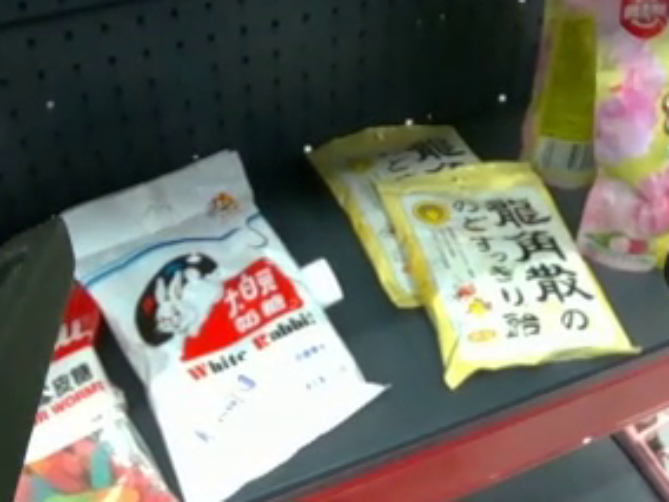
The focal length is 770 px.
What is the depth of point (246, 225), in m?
0.54
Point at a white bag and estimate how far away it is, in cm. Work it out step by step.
Pixel: (232, 342)
Edges: (132, 364), (294, 263)
Apparent span = √((294 - 132)² + (364 - 263)²) = 191 px
Actual span ≈ 12.4 cm
Depth = focal length × actual span / apparent span = 770 × 12.4 / 191 = 50.0 cm
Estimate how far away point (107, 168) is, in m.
0.60
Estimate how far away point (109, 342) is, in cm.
50.9
